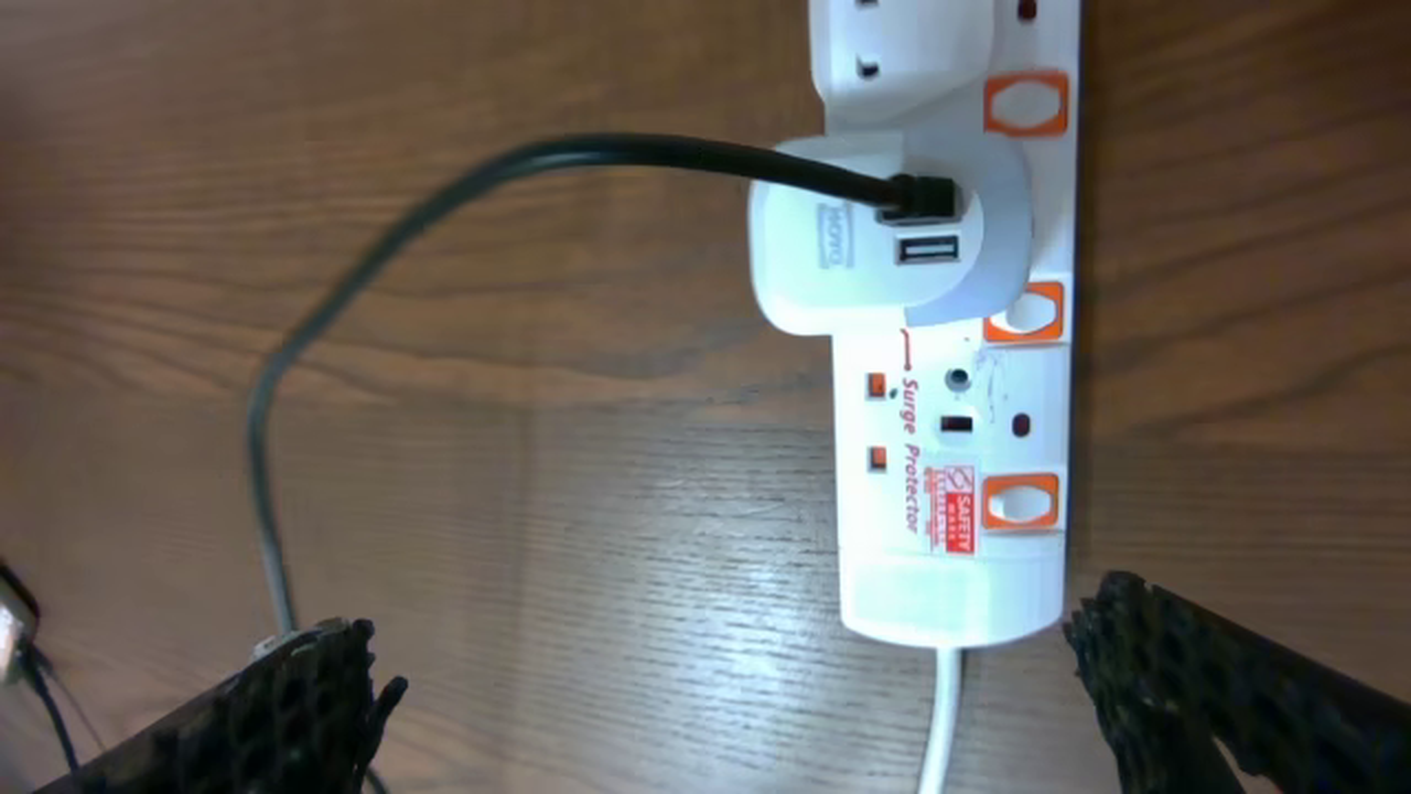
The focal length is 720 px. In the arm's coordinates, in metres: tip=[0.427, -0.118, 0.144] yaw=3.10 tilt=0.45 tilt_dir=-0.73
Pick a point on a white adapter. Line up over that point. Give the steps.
White adapter: pixel (938, 298)
Where the gripper would land: (854, 447)
Error right in the image ≈ 0.023 m
Error up in the image ≈ 0.046 m
Image right, in the arm's axes = (cos(yaw), sin(yaw)) = (cos(3.10), sin(3.10)) = (-0.999, 0.042)
Image up, in the arm's axes = (-sin(yaw), cos(yaw)) = (-0.042, -0.999)
Move = error right * image right + error up * image up = 0.023 * (-0.999, 0.042) + 0.046 * (-0.042, -0.999) = (-0.025, -0.045) m
New position = tip + move = (0.427, -0.118) + (-0.025, -0.045) = (0.402, -0.163) m
Distance to move = sqrt((-0.025)^2 + (-0.045)^2) = 0.051 m
Lined up to begin with (within 0.02 m)? 0.051 >= 0.02, so no
